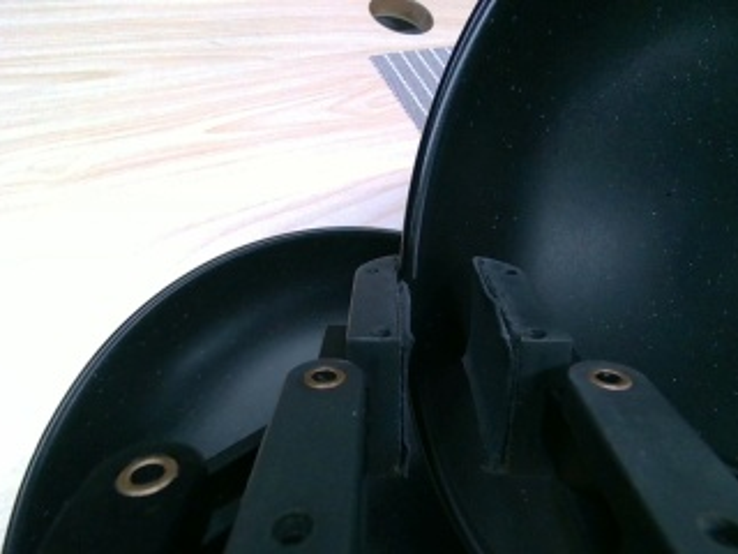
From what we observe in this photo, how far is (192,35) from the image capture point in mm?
317

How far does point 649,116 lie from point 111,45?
0.294 metres

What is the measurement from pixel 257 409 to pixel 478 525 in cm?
11.3

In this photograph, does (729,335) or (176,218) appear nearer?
(729,335)

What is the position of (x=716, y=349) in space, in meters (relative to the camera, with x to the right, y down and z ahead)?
(0.112, 0.024, 0.155)

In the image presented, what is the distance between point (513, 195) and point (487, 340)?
0.053m

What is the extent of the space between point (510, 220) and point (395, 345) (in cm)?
6.6

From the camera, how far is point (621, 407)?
2.50 inches

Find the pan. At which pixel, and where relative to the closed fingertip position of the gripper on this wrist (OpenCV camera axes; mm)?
[667, 208], offset (76, -28, 36)

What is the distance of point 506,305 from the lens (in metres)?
0.086

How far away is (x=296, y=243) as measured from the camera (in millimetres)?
196

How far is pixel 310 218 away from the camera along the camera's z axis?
0.852ft

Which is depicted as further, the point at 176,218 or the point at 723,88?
the point at 176,218

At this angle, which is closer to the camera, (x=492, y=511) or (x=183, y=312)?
(x=492, y=511)

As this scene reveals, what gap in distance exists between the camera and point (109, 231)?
235mm

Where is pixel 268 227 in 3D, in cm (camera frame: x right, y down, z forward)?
(-5.0, -2.5, 25.3)

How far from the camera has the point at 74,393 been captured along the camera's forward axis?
0.521 ft

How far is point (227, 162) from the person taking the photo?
26.9 centimetres
